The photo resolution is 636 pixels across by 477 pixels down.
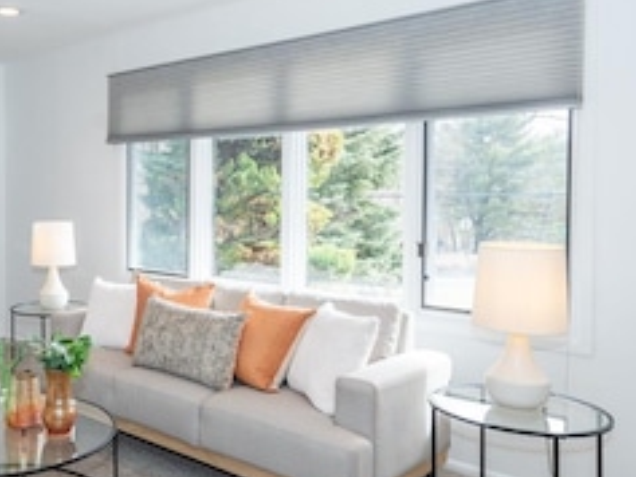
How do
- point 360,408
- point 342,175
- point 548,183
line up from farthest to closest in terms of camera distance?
point 342,175, point 548,183, point 360,408

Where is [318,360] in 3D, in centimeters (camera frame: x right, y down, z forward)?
(-3, 49, 296)

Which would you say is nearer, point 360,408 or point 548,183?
point 360,408

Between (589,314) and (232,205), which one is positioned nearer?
(589,314)

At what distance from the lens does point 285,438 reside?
2.67 meters

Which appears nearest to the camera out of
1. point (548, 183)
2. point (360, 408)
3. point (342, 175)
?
point (360, 408)

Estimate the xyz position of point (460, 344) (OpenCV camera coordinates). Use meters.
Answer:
(0.56, 0.45, 3.33)

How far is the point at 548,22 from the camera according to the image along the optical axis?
3.03 metres

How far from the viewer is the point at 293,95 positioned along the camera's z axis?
3744 mm

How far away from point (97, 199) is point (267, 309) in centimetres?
205

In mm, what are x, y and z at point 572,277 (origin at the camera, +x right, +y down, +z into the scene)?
(922, 140, 3059)

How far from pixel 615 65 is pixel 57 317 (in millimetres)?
2943

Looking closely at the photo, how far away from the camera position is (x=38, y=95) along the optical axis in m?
5.09

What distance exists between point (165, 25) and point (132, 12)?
0.29 m

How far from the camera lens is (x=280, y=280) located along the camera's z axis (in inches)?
155

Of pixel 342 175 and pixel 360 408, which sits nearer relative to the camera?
pixel 360 408

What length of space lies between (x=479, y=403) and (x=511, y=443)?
0.61 metres

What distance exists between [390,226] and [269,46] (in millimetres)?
1157

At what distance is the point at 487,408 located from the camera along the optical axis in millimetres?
2661

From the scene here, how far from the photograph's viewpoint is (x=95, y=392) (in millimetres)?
3304

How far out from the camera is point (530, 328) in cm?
250

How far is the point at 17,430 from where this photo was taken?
2.46m

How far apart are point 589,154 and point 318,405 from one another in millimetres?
1406
